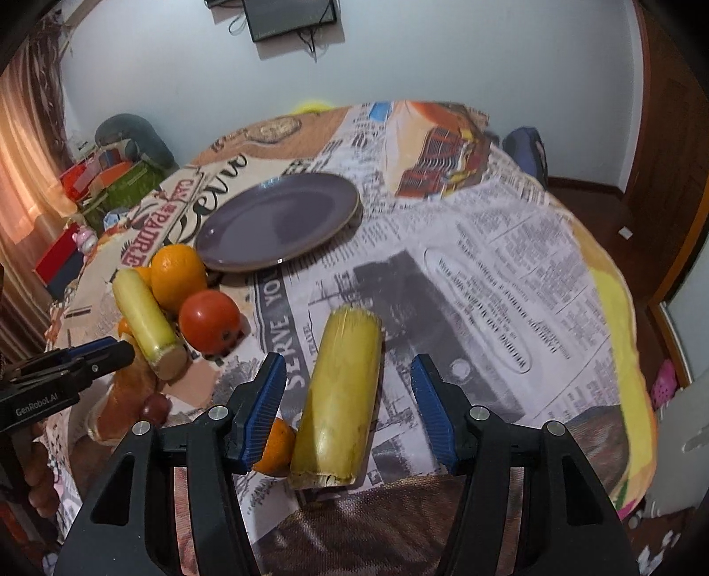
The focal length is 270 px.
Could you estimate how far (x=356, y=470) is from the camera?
115 mm

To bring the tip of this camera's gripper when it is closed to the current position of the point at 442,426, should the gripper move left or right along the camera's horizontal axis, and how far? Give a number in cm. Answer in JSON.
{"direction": "right", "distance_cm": 2.8}

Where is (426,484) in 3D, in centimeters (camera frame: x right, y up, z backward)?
(4.4, -10.3, -11.7)

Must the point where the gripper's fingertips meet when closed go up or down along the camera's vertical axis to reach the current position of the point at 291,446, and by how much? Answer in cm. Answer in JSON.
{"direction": "down", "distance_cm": 4.3}

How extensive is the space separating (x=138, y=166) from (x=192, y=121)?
1.344ft

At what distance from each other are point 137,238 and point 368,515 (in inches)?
17.84

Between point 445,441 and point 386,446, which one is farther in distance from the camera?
point 386,446

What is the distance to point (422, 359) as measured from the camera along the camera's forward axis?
0.106 metres

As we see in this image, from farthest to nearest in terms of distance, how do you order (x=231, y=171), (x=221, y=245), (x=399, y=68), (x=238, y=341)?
(x=399, y=68)
(x=231, y=171)
(x=221, y=245)
(x=238, y=341)

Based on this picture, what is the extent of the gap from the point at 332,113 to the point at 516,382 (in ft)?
2.161

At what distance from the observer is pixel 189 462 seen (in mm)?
50

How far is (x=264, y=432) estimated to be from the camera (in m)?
0.077

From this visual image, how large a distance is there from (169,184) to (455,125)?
0.578 metres

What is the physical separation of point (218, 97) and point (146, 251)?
1.243 m

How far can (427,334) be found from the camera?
0.587 ft

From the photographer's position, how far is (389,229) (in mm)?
259

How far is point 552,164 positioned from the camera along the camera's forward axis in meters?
1.180

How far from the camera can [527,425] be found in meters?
0.120

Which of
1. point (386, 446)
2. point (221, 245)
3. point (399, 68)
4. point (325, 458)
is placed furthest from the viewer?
point (399, 68)

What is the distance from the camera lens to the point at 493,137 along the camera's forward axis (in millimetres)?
546

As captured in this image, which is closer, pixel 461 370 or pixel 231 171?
pixel 461 370

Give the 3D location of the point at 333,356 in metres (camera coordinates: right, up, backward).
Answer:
(-0.007, -0.035, -0.150)

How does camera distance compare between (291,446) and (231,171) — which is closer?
(291,446)

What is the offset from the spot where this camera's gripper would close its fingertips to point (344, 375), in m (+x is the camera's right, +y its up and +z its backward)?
(-0.002, -0.007, -0.012)

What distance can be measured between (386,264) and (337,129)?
0.423 m

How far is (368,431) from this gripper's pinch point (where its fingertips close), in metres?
0.038

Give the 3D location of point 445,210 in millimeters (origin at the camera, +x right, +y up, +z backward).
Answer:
(103, 86, -262)
